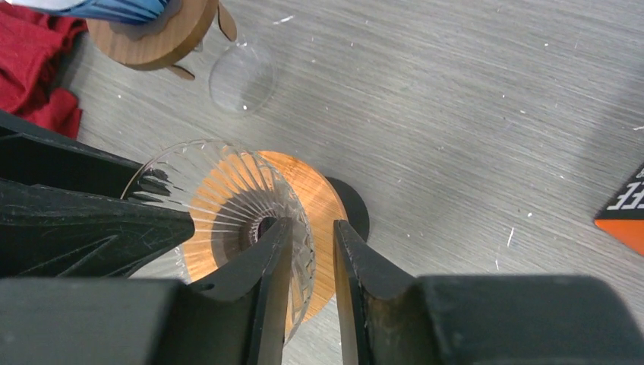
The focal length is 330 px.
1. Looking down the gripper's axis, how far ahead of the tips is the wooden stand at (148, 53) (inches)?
About 4.9 inches.
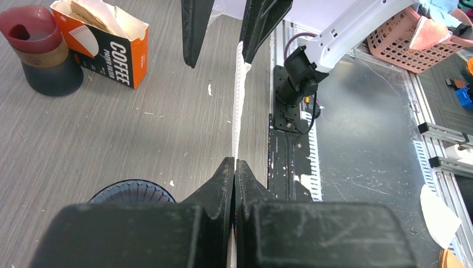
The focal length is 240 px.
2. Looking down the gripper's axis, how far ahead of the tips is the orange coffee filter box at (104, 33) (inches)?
About 11.8 inches.
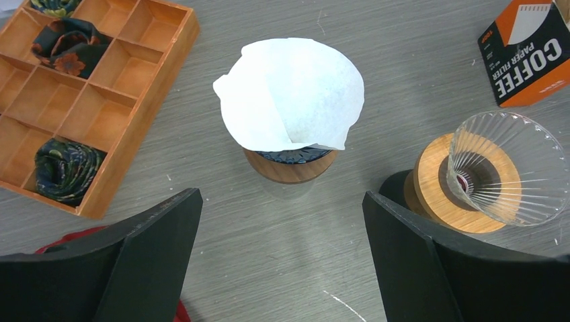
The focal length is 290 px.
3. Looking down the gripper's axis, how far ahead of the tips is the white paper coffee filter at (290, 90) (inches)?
About 4.4 inches.
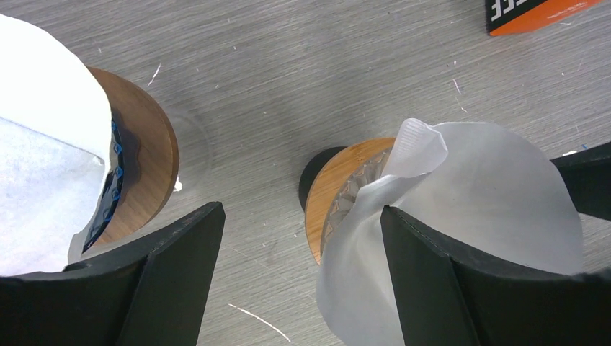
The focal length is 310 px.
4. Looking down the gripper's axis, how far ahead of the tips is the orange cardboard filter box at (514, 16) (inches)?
About 8.6 inches.
